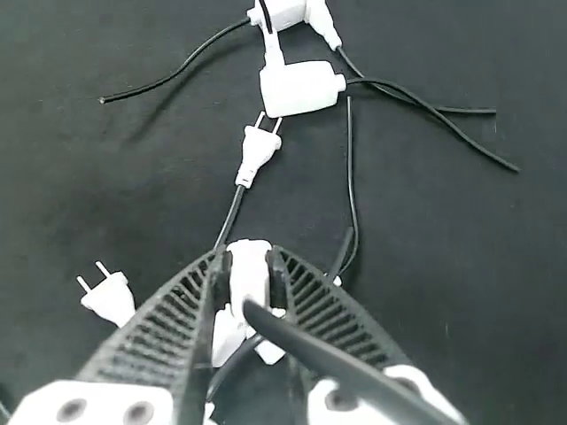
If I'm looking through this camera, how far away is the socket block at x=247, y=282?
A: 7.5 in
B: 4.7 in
B: 4.7 in

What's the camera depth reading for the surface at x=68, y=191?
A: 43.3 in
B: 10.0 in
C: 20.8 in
B: 10.0 in

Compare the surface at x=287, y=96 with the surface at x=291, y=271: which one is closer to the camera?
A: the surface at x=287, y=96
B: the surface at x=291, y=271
B: the surface at x=291, y=271

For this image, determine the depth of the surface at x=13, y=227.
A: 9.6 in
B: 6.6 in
A: 9.6 in

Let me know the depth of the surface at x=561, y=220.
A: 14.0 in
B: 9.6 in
B: 9.6 in

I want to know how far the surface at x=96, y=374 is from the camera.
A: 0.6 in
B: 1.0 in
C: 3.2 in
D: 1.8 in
C: 3.2 in

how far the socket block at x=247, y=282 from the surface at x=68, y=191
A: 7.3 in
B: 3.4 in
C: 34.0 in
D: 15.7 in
A: 7.3 in

